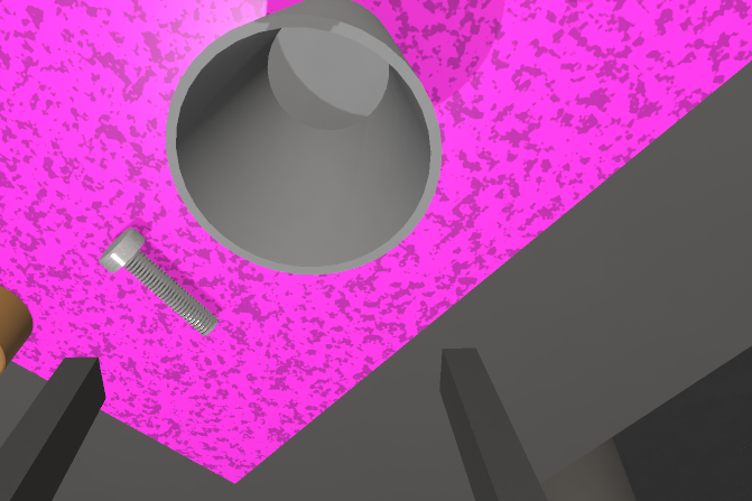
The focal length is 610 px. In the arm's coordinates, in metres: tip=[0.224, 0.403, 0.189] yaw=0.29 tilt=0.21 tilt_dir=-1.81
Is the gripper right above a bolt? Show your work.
Bolt: at (156, 279)
Spot straight below the gripper: (333, 104)
Error right in the image ~ -0.086 m
Error up in the image ~ -0.084 m
Image right, in the arm's axes = (cos(yaw), sin(yaw)) = (cos(0.29), sin(0.29)) = (0.958, 0.286)
Image up, in the arm's axes = (-sin(yaw), cos(yaw)) = (-0.286, 0.958)
Move = error right * image right + error up * image up = -0.086 * (0.958, 0.286) + (-0.084) * (-0.286, 0.958) = (-0.058, -0.105) m
New position = tip + move = (0.224, 0.403) + (-0.058, -0.105) = (0.166, 0.298) m
Length of the move = sqrt((-0.058)**2 + (-0.105)**2) = 0.120 m
Lined up (within 0.02 m)? 0.120 >= 0.02, so no
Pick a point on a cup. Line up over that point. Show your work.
Cup: at (305, 139)
Spot straight below the gripper: (333, 104)
Error right in the image ~ -0.011 m
Error up in the image ~ -0.011 m
Image right, in the arm's axes = (cos(yaw), sin(yaw)) = (cos(0.29), sin(0.29)) = (0.958, 0.286)
Image up, in the arm's axes = (-sin(yaw), cos(yaw)) = (-0.286, 0.958)
Move = error right * image right + error up * image up = -0.011 * (0.958, 0.286) + (-0.011) * (-0.286, 0.958) = (-0.007, -0.014) m
New position = tip + move = (0.224, 0.403) + (-0.007, -0.014) = (0.217, 0.389) m
Length of the move = sqrt((-0.007)**2 + (-0.014)**2) = 0.016 m
Lined up before moving (within 0.02 m)? 0.016 < 0.02, so yes
